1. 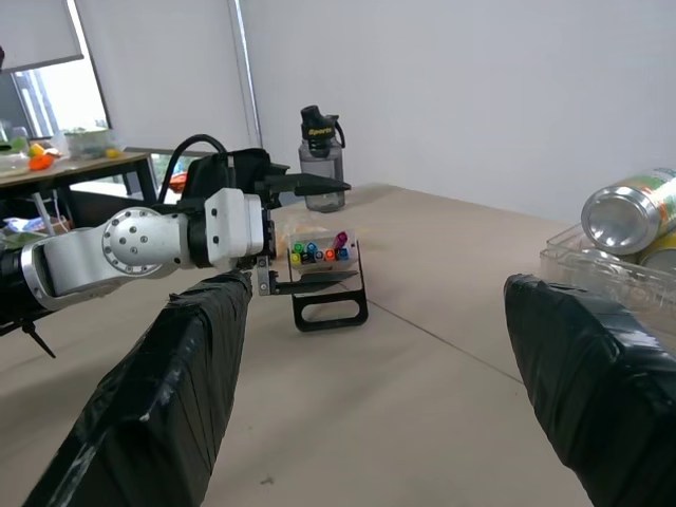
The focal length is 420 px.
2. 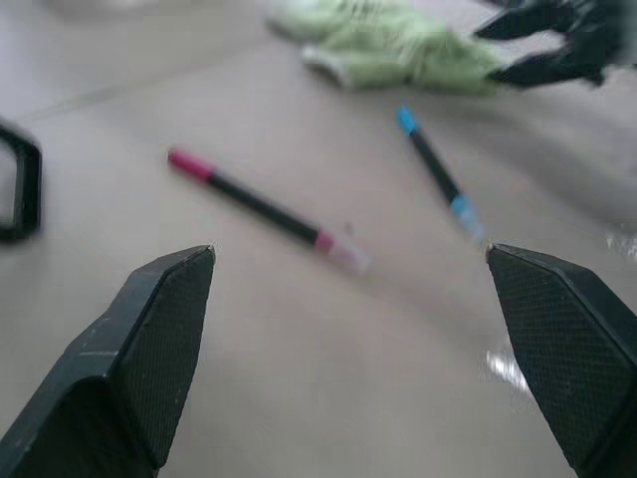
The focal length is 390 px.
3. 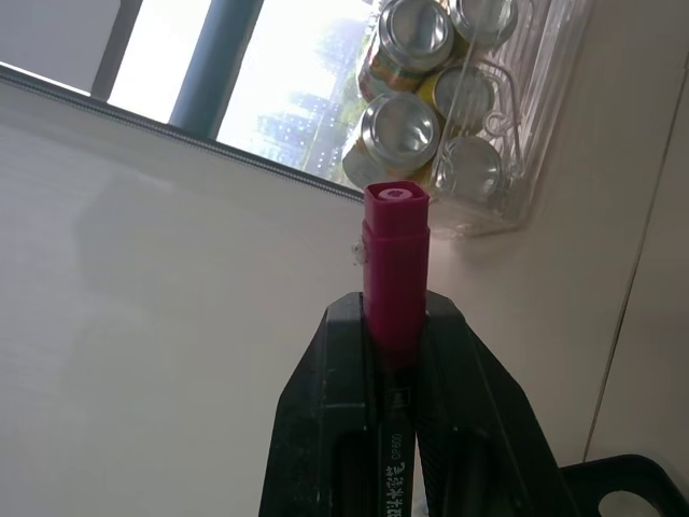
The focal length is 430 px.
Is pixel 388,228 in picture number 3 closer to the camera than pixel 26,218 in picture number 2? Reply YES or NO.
YES

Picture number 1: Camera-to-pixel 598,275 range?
0.373 m

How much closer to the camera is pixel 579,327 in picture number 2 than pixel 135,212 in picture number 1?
0.267 m

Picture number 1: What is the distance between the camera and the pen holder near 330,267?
0.425 m

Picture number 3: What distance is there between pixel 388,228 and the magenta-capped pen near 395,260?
0.005 m

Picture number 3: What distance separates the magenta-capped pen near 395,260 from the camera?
0.071 m

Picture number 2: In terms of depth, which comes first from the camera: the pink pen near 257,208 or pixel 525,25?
The pink pen near 257,208

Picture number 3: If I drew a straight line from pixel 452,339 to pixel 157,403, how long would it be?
0.632 m

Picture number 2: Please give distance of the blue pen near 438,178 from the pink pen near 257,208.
0.133 m

